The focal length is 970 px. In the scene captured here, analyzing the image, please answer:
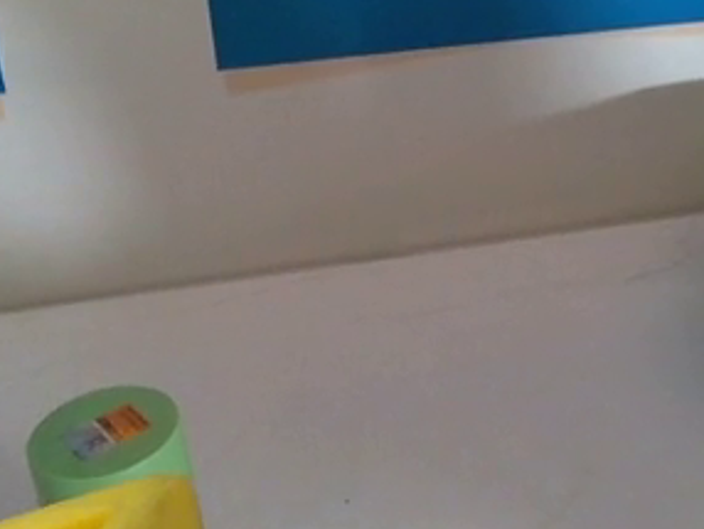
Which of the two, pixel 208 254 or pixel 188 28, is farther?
pixel 208 254

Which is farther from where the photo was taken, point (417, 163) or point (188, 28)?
point (417, 163)

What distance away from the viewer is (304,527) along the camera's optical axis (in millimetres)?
443

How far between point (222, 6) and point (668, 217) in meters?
0.330

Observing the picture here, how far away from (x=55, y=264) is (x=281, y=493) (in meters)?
0.272

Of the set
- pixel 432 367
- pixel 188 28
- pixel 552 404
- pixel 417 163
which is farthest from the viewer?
pixel 417 163

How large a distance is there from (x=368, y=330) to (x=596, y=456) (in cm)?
16.4

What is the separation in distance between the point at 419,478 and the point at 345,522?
4.1 centimetres

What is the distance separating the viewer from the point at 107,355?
57.7cm

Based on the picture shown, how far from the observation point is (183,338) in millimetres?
584

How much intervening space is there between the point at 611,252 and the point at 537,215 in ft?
0.263

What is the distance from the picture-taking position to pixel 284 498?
45.9 centimetres

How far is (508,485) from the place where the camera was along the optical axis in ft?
1.476

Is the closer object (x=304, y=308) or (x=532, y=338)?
(x=532, y=338)

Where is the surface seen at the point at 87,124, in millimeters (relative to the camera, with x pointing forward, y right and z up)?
(614, -160, 87)

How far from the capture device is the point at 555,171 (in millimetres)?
671

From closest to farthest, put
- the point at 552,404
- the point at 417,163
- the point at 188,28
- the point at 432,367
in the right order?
1. the point at 552,404
2. the point at 432,367
3. the point at 188,28
4. the point at 417,163

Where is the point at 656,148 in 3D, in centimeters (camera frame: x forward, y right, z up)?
(67.4, 21.9, 8.3)

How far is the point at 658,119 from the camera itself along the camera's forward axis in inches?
26.08

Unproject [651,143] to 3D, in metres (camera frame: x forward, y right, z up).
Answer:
(0.672, 0.215, 0.086)

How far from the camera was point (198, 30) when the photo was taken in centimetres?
59.4

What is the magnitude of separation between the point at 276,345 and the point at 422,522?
0.536ft

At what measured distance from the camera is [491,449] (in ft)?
1.550
